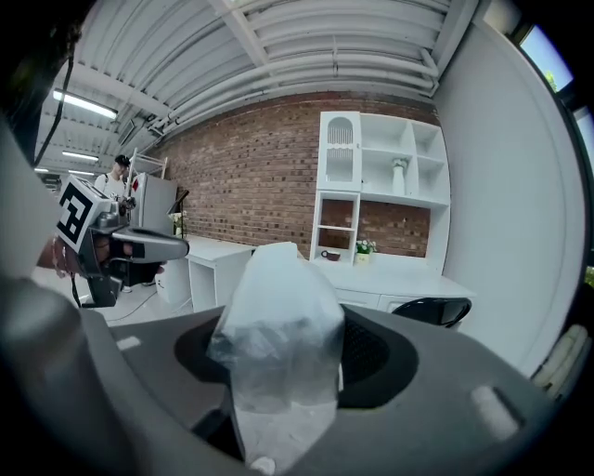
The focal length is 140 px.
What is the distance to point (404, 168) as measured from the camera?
0.83 metres

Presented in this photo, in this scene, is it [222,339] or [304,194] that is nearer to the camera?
[222,339]

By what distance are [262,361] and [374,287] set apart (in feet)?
2.15

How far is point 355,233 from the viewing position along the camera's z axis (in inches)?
34.90

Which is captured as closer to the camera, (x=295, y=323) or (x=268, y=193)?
(x=295, y=323)

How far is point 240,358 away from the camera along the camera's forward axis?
0.06m

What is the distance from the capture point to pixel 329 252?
977mm

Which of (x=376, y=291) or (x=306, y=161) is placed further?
(x=306, y=161)

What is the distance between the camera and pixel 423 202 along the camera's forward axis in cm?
77.1

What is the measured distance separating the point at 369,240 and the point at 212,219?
1.74 metres

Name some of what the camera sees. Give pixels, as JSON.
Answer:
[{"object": "person", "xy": [118, 172]}]

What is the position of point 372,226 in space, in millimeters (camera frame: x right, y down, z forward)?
(666, -83, 1132)

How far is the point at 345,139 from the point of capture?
86.8 centimetres

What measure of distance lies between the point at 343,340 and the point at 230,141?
199.3 centimetres

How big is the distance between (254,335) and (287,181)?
1.35 metres

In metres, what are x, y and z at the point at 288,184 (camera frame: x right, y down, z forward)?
(-0.078, -0.491, 1.294)

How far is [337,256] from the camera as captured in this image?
956 mm

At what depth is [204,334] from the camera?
64mm
